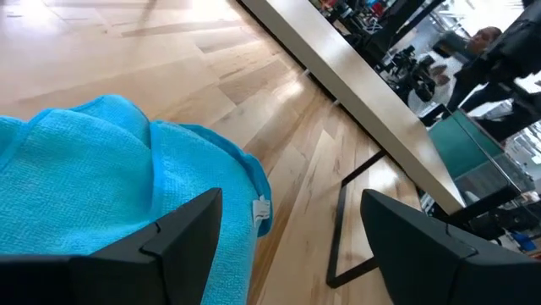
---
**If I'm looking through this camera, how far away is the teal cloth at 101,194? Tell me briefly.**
Approximately 172 mm.

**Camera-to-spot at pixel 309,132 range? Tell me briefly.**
496 mm from the camera.

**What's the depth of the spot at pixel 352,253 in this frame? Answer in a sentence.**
That's 349 mm.

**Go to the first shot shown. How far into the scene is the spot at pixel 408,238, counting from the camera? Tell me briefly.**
76 mm, roughly.

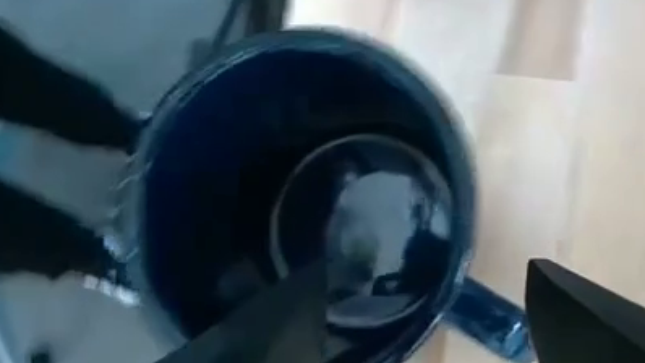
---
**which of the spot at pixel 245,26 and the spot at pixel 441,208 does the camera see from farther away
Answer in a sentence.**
The spot at pixel 245,26 is the farther one.

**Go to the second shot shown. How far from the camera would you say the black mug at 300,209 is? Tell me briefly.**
214 mm or so.

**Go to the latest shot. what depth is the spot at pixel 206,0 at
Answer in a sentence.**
It's 1267 mm away.

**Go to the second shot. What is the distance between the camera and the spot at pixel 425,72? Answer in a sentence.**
Its depth is about 228 mm.

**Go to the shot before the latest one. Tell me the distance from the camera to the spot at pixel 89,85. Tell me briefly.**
237 mm, roughly.

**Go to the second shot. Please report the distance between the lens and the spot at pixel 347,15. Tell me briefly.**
243 mm, roughly.

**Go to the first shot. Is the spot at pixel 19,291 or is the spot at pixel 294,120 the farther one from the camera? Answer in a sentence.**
I'd go with the spot at pixel 294,120.

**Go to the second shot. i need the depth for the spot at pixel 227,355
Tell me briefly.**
Somewhere near 68 mm.

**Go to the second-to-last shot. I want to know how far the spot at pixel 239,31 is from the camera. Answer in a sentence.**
It's 570 mm away.

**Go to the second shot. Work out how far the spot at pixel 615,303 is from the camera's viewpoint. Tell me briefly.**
Estimated at 78 mm.

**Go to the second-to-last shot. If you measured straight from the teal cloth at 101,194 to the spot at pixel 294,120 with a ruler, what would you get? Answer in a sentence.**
It comes to 354 mm.

